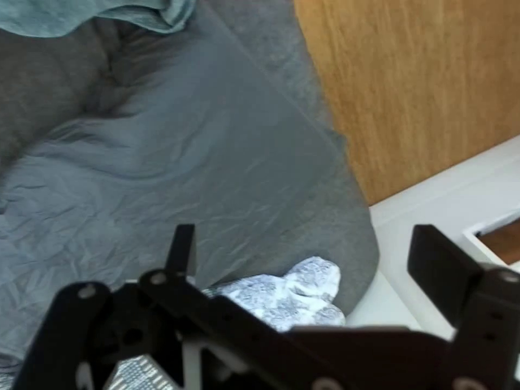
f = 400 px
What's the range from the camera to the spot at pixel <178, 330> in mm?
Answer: 95 millimetres
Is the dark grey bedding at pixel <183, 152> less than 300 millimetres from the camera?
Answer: no
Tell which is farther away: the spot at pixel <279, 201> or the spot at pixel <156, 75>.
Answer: the spot at pixel <279, 201>
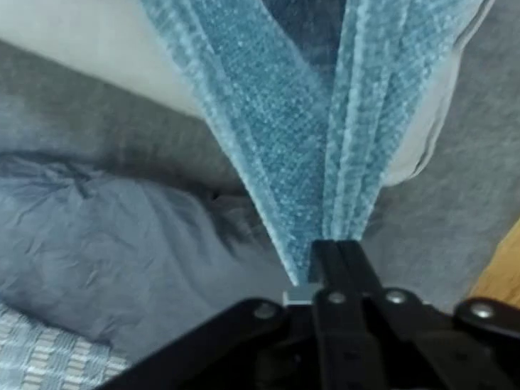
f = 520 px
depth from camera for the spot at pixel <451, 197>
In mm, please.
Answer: 649 millimetres
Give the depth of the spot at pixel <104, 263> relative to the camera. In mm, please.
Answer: 783 millimetres
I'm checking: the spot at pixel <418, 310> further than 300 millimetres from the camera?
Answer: no
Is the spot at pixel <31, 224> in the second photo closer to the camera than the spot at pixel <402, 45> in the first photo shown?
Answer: yes
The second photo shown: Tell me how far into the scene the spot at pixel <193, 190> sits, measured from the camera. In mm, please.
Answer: 728 millimetres
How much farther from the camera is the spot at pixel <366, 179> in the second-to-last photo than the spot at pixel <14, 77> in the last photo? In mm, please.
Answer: 677 millimetres
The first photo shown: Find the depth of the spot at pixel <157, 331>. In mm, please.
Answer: 112 millimetres
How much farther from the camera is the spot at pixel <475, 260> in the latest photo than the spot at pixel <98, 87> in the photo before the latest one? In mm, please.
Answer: 156 millimetres
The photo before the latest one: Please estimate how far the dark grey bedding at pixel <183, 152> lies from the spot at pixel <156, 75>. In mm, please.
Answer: 108 millimetres
